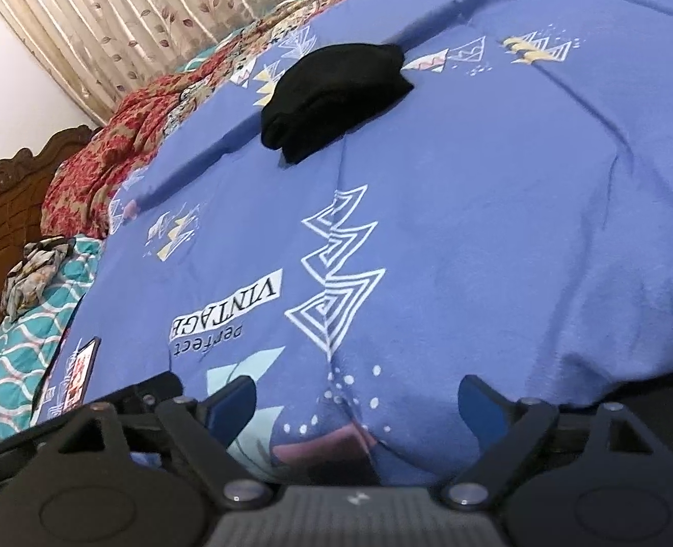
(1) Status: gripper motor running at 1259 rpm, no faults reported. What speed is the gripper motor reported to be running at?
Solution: 1259 rpm
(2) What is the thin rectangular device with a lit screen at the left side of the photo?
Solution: Phone
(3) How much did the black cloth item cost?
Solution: The photo can't show what it cost.
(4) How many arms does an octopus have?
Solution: An octopus has eight arms.
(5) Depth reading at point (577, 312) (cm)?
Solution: 13.8cm from the camera.
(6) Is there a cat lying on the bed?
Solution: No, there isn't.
